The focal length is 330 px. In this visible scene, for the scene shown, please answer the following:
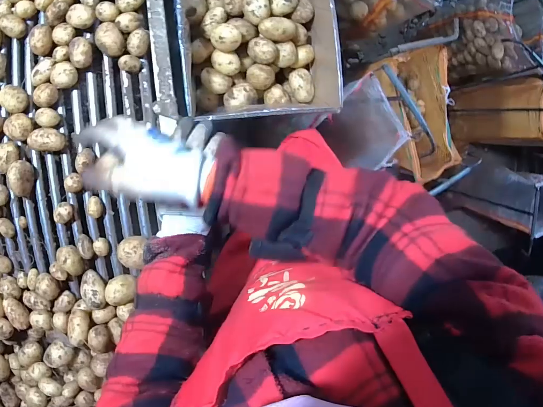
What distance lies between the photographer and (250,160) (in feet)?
1.05

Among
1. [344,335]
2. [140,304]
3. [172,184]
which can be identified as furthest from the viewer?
[140,304]

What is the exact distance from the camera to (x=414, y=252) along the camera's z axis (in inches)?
10.08

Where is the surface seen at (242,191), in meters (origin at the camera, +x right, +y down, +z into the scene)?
(-0.027, -0.012, 0.308)

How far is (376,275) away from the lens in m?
0.29

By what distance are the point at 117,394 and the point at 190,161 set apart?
0.28 meters

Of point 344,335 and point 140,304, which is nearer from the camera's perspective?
point 344,335

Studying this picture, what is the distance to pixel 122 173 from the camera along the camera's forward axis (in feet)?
1.02

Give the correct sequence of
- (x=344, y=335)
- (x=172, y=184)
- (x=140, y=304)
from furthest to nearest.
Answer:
(x=140, y=304) > (x=172, y=184) > (x=344, y=335)

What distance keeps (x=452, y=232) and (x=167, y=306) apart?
322 millimetres

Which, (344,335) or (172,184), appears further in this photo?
(172,184)

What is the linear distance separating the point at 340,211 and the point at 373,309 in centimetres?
10.7

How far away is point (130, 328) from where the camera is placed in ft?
1.16

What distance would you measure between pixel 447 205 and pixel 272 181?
127.1cm

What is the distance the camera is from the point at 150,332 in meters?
0.35

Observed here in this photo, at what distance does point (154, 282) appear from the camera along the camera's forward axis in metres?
0.38

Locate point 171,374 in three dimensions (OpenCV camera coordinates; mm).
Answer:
(-108, 208, 343)

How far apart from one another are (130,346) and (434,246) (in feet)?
1.10

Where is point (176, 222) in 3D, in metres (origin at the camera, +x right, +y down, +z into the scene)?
(-0.123, 0.026, 0.416)

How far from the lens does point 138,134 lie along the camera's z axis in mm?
319

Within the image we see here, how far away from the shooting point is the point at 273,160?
325 mm

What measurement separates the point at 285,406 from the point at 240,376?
9.0 centimetres
